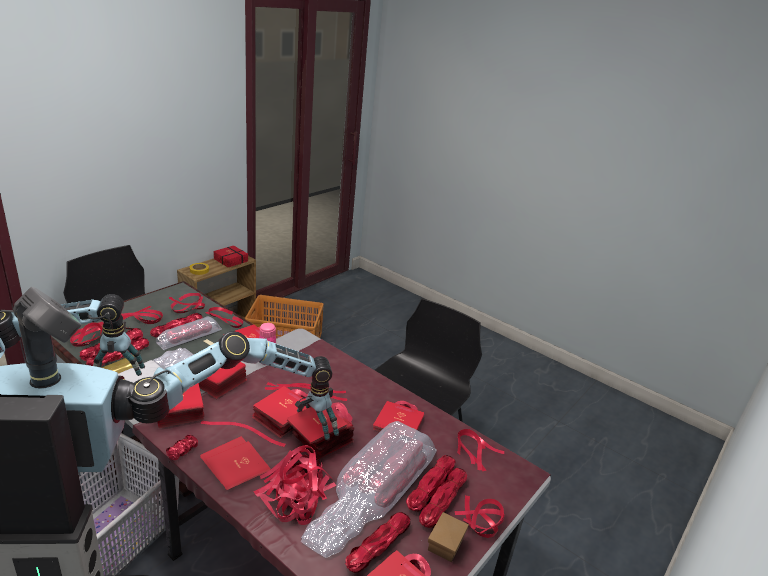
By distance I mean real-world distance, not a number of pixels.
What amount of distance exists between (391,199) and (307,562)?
10.624ft

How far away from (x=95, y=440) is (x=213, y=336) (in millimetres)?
1099

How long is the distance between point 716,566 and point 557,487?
2.28 m

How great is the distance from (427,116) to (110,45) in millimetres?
2064

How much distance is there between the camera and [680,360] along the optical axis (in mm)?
3451

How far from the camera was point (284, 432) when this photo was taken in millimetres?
2033

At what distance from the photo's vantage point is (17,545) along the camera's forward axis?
55.48 inches

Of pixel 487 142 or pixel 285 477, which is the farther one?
pixel 487 142

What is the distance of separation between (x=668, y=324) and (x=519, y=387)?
0.95 metres

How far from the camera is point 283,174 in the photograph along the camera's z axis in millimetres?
6300

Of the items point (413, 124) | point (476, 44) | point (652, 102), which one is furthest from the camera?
point (413, 124)

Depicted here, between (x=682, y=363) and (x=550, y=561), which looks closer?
(x=550, y=561)

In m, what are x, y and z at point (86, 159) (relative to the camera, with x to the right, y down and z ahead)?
(-1.455, -0.629, 2.854)

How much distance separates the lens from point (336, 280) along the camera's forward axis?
15.379ft

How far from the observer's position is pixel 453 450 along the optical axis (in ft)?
6.75

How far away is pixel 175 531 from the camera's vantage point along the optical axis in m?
2.32

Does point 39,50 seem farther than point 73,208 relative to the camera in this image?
No

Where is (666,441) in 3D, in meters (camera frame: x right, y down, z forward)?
(1.625, 0.883, 3.355)

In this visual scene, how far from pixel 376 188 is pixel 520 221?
1244 mm

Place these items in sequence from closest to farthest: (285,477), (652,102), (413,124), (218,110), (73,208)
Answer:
(285,477), (73,208), (652,102), (218,110), (413,124)

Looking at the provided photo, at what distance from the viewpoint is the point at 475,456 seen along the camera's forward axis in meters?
2.04

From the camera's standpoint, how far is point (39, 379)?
1407 mm

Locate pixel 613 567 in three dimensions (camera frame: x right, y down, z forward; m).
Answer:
(1.011, 1.231, 2.570)
